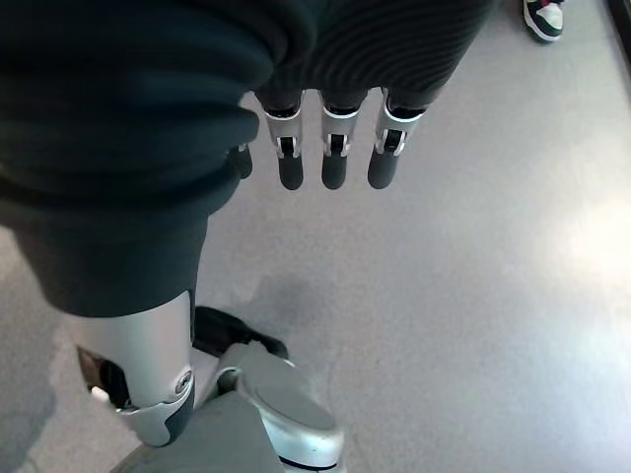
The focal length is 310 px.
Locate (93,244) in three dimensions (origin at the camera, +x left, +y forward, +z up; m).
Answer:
(0.041, 0.062, 0.001)

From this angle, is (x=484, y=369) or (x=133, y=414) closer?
(x=133, y=414)

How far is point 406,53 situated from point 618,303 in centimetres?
97.1

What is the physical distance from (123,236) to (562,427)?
2.961 ft

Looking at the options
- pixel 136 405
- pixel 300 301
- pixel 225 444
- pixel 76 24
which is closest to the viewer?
pixel 76 24

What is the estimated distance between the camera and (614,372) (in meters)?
0.69

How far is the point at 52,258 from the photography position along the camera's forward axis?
0.209 feet

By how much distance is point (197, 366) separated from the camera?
1.772 ft

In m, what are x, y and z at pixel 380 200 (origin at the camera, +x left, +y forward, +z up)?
(-0.169, 0.657, 0.110)

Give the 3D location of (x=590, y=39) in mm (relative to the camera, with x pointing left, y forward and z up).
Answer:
(-801, 836, 588)

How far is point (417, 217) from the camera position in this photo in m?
0.66

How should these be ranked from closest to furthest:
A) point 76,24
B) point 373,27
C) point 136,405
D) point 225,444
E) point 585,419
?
point 76,24 < point 373,27 < point 136,405 < point 225,444 < point 585,419

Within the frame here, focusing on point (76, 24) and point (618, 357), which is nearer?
point (76, 24)

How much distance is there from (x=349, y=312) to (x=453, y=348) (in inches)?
8.90

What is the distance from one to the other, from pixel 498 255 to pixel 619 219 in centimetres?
37.0

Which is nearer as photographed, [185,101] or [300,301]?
[185,101]

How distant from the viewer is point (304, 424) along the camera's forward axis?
263 mm

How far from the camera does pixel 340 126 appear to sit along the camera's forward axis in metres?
0.16

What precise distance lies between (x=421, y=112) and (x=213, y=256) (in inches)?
19.93

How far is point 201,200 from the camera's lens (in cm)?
6.7

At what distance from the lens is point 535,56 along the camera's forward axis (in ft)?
2.60

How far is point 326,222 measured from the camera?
0.63 metres

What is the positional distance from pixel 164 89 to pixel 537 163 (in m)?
0.92
